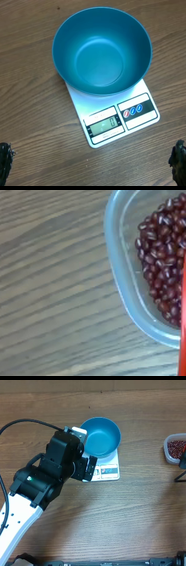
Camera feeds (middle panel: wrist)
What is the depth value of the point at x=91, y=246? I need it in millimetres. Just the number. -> 321
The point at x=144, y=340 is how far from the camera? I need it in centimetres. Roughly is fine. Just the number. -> 29
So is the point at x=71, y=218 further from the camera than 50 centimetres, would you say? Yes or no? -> No
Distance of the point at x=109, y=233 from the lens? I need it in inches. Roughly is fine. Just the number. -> 9
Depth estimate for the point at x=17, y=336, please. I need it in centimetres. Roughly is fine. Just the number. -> 32
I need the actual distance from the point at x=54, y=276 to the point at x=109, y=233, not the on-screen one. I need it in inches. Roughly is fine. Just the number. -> 4
